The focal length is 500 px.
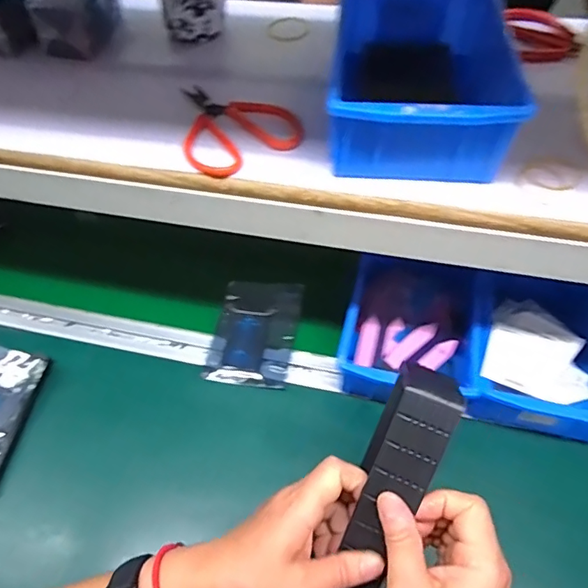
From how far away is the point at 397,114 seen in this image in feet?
1.138

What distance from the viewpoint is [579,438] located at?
0.497 m

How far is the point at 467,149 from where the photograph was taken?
1.209ft

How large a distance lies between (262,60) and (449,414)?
1.345 ft

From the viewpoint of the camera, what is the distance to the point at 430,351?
1.761 feet

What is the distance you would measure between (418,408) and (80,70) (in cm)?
47.8

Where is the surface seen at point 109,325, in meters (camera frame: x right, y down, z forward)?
(-0.224, 0.039, 0.591)

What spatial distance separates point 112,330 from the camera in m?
0.581

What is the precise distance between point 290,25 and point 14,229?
0.478 meters

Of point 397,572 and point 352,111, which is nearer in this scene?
point 397,572

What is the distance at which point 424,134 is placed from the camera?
0.362 meters

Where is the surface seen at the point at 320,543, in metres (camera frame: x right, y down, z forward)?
(0.020, 0.189, 0.366)

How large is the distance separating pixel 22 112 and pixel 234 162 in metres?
0.304

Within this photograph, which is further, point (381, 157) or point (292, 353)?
point (292, 353)

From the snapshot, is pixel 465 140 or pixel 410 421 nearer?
pixel 410 421

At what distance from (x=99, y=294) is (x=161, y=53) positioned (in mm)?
440

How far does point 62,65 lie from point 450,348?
1.647 feet

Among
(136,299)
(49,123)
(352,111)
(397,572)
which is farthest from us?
(136,299)

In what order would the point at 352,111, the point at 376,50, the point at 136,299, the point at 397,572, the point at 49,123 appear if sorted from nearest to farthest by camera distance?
the point at 397,572
the point at 352,111
the point at 376,50
the point at 49,123
the point at 136,299

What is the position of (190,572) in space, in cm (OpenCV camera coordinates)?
(-6.7, 18.2, 30.8)

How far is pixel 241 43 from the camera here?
535mm

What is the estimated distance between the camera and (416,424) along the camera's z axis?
319 millimetres

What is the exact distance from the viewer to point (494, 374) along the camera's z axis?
0.482 metres
